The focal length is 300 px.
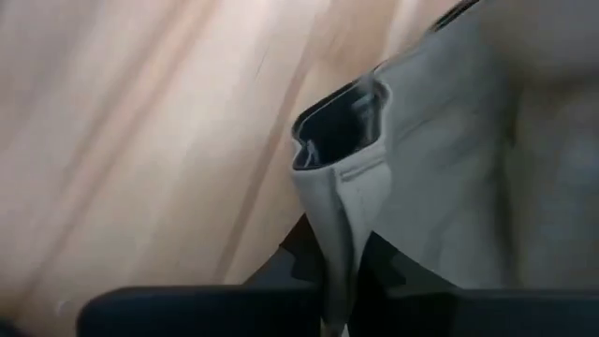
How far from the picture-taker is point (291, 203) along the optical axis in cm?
17.8

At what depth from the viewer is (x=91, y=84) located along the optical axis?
0.139 m

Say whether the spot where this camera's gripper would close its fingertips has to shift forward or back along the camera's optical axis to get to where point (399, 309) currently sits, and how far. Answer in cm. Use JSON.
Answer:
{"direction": "back", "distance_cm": 5.7}

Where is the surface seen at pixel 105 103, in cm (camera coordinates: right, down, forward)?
(-9.2, -3.2, 14.2)

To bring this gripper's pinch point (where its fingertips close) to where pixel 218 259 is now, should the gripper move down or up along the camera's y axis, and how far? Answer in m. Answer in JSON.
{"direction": "down", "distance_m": 0.029}

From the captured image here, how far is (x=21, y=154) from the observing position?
0.128 meters

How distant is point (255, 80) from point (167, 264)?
0.356ft

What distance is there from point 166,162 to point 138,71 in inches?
1.82

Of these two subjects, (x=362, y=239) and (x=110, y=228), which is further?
(x=110, y=228)

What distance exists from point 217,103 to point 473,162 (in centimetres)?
15.3

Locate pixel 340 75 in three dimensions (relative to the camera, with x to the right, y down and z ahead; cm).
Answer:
(2.6, -6.1, 19.5)

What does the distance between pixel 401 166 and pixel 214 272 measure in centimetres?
11.5

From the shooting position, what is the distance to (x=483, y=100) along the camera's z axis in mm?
170

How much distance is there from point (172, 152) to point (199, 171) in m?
0.017

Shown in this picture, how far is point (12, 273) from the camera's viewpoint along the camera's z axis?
0.123 metres

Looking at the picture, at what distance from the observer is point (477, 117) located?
6.89 inches

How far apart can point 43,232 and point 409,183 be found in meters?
0.177

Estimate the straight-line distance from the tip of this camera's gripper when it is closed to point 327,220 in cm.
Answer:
3.1

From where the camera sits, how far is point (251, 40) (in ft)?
0.565

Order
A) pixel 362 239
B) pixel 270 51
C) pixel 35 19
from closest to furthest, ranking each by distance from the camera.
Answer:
pixel 362 239 → pixel 35 19 → pixel 270 51

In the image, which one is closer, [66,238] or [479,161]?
[66,238]

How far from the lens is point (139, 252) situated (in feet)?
0.473

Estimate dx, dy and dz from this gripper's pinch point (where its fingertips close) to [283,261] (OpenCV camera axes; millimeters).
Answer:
(-14, 2, -42)

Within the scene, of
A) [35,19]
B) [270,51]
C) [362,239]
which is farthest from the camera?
[270,51]

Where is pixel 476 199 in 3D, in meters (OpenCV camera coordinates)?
(0.107, 0.018, 0.183)

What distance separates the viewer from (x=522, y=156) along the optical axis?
0.177m
